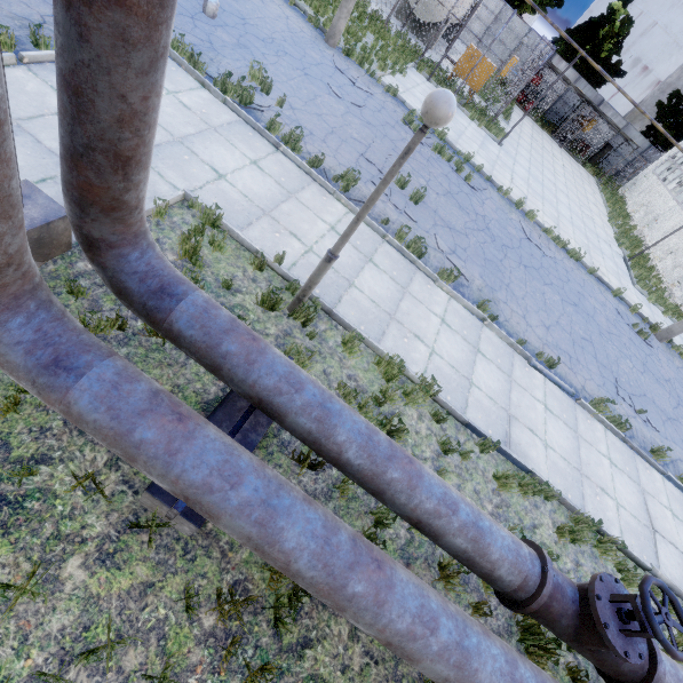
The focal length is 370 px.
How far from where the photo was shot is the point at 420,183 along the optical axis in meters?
11.0

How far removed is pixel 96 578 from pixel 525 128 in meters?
32.2

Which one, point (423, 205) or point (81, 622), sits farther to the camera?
point (423, 205)

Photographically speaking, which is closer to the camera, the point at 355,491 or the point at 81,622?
the point at 81,622

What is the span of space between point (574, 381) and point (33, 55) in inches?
496

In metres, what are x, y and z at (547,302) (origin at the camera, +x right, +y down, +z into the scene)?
(6.28, -1.20, 11.24)

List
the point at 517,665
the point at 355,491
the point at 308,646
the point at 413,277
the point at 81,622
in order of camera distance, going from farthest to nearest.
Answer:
the point at 413,277
the point at 355,491
the point at 308,646
the point at 517,665
the point at 81,622

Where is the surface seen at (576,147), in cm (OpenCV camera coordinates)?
(2015, -1675, 3151)

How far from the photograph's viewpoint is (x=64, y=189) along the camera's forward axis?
8.98 feet

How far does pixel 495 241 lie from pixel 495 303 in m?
3.27

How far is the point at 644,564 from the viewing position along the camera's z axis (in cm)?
681

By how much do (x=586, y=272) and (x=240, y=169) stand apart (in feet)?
47.2

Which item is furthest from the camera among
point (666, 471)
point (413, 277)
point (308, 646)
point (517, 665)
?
point (666, 471)

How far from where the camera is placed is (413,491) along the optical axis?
11.9ft

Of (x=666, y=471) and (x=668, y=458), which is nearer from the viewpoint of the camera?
(x=666, y=471)

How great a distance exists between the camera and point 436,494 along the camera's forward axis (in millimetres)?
3694

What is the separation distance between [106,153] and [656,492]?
1183 cm

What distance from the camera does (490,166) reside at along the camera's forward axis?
52.3 ft

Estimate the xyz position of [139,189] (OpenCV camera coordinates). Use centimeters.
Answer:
(-159, -120, 283)

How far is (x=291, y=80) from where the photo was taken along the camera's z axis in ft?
33.0

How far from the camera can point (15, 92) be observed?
5.12 meters

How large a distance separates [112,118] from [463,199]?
1180 centimetres

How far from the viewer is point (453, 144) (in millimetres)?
14385
